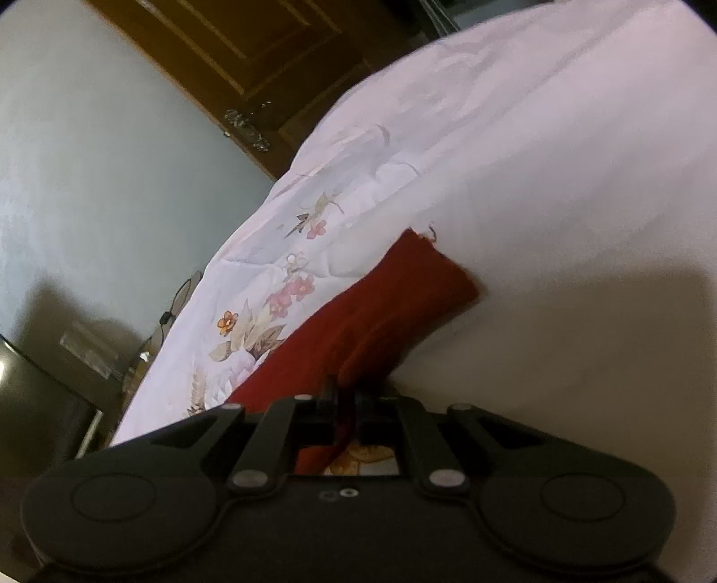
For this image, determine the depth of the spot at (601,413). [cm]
7.3 centimeters
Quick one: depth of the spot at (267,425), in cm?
7.9 centimeters
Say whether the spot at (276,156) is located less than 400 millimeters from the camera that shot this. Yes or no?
No
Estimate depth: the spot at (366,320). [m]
0.136 meters
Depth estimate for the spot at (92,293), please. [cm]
87.1 centimeters
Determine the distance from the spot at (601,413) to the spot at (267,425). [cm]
9.3 centimeters
